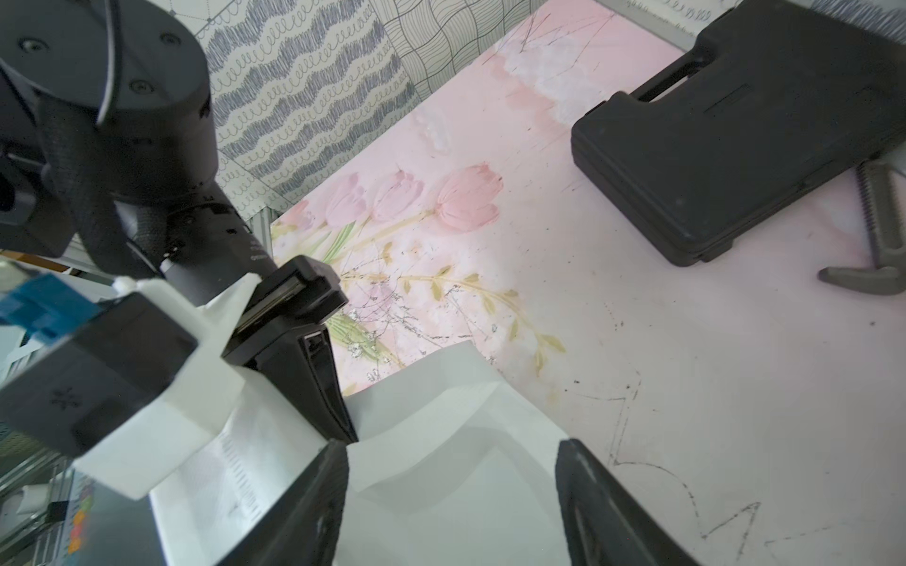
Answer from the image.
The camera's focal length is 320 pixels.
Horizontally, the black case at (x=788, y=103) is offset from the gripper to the right.
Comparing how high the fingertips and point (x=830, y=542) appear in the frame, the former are higher.
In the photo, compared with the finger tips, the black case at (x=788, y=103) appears higher.
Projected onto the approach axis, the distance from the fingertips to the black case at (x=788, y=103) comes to 25.7 cm.
